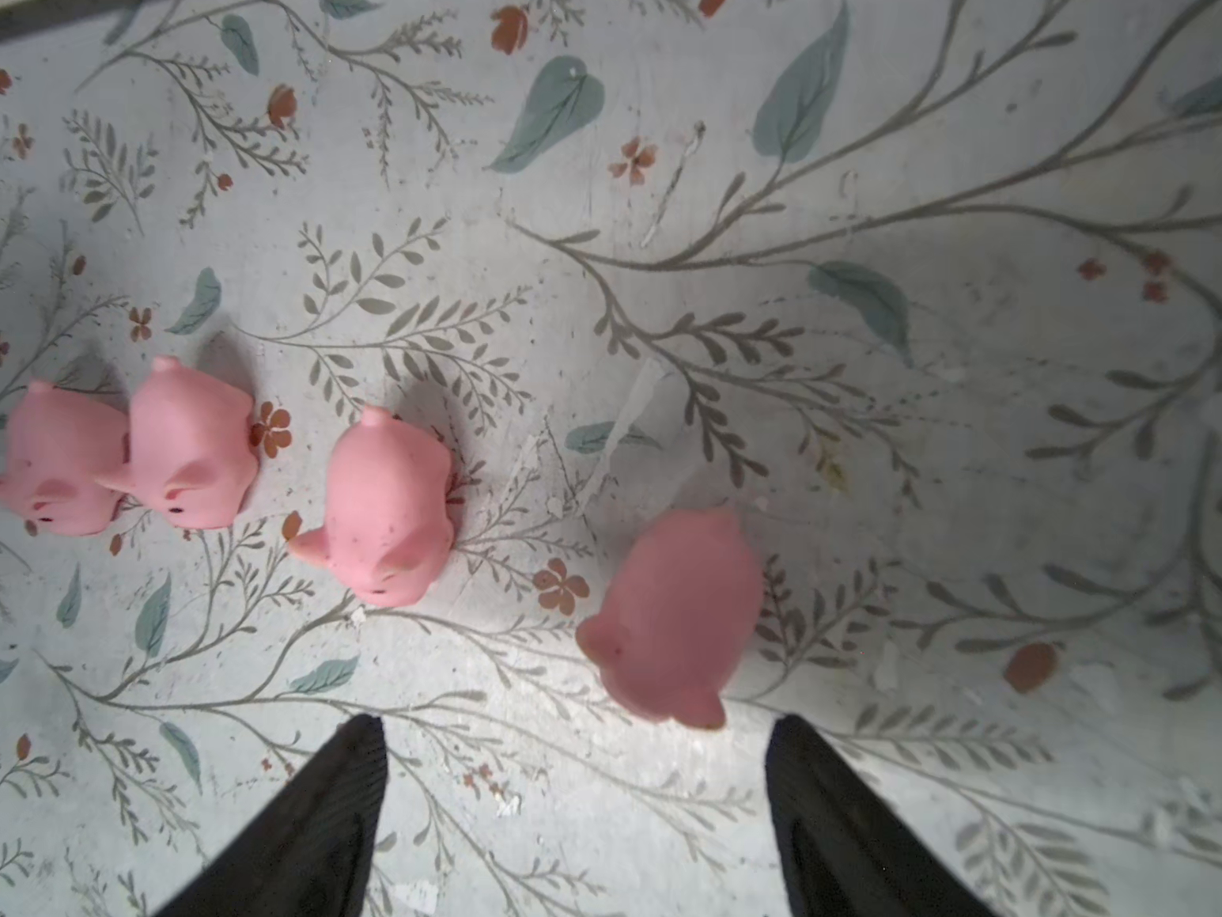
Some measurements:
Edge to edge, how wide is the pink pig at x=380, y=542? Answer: 0.034 m
